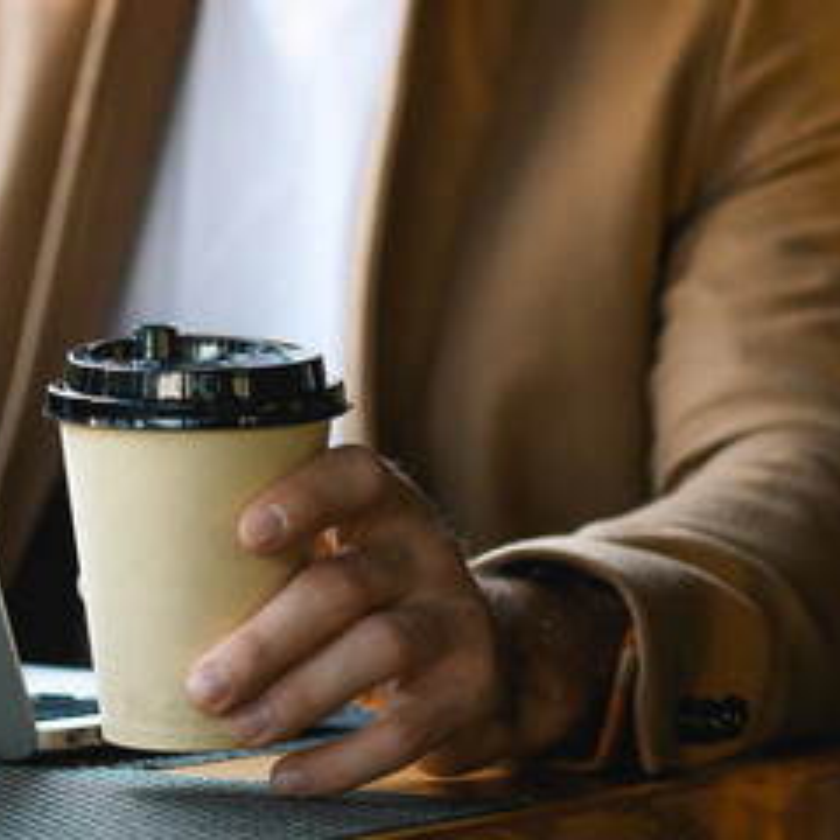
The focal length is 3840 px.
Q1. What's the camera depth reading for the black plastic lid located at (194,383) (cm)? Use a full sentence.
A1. Along the camera's viewing axis, the black plastic lid located at (194,383) is 113 centimetres out.

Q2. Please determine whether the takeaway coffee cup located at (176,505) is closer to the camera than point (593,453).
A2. yes

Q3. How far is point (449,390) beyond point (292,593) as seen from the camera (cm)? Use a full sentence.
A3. The range offset of point (449,390) beyond point (292,593) is 53 centimetres.

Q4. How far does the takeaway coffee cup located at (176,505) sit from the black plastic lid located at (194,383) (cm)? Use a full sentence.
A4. The black plastic lid located at (194,383) and the takeaway coffee cup located at (176,505) are 4 centimetres apart.

